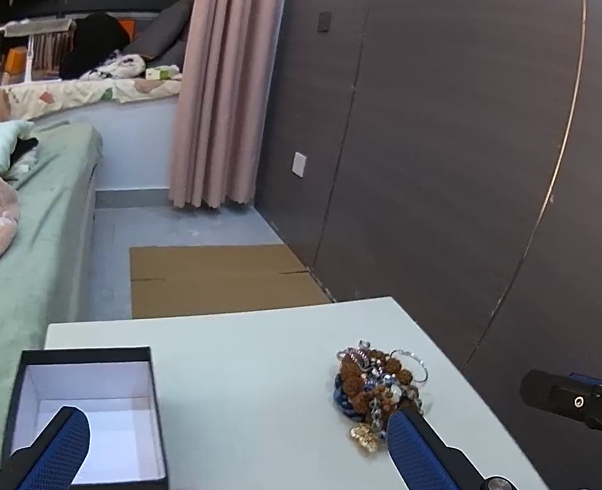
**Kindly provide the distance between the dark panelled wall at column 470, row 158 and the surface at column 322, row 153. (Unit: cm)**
Roughly 65.1 centimeters.

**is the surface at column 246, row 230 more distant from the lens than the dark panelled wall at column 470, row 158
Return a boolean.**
True

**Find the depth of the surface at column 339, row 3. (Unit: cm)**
Roughly 114.7 centimeters.

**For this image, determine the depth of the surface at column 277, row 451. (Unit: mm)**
Roughly 251 millimeters.

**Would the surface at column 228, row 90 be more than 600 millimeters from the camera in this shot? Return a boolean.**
True

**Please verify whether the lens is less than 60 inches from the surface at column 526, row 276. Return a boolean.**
True

